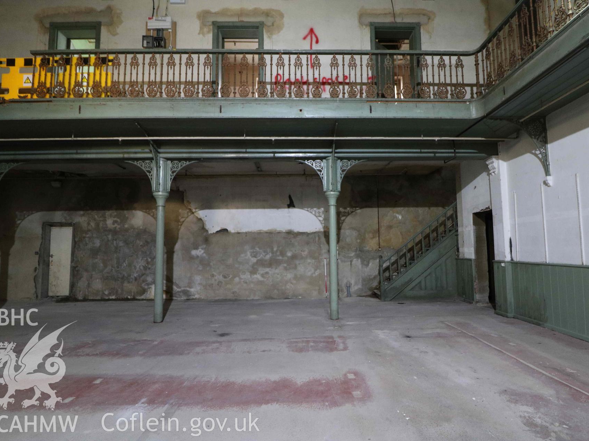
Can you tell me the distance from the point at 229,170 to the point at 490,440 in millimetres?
8407

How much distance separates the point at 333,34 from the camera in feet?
25.8

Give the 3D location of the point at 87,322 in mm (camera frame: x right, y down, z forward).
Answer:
(-4223, 2101, 6644)

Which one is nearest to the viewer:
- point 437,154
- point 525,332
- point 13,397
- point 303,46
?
point 13,397

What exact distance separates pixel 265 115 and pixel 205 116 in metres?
1.02

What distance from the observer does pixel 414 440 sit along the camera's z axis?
247 cm

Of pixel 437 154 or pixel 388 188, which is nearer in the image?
pixel 437 154

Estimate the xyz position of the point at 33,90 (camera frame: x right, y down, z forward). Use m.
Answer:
(-4.83, -2.41, 6.07)

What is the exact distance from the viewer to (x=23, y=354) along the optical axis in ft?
15.5

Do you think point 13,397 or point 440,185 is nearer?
point 13,397

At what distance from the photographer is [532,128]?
17.4 feet

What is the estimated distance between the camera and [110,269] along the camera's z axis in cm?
969

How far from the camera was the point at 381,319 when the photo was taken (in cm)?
635

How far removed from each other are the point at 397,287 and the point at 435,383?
5244 mm

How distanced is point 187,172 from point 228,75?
9.86 ft

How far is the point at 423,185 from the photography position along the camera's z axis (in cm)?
973

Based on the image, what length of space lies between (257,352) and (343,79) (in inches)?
180

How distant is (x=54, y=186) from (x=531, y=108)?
1223 centimetres

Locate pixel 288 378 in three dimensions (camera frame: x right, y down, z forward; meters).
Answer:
(-0.07, 1.84, 3.68)

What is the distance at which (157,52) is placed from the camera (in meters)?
5.97

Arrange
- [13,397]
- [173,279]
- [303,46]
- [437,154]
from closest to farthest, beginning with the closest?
[13,397]
[437,154]
[303,46]
[173,279]

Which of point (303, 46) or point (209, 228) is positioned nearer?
point (303, 46)

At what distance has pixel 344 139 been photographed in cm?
583
